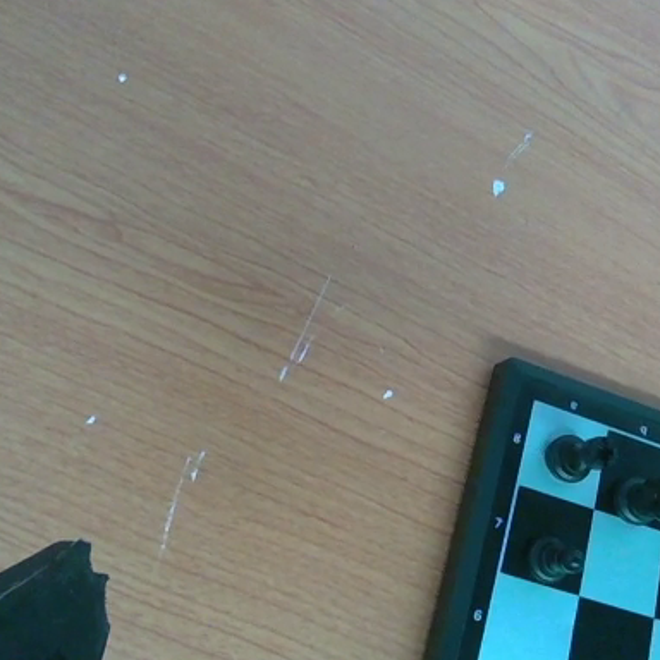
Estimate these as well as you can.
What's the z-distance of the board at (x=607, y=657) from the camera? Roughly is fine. 237 mm
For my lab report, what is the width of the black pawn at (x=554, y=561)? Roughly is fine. 14 mm
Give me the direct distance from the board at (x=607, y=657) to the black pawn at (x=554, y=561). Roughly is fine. 42 mm
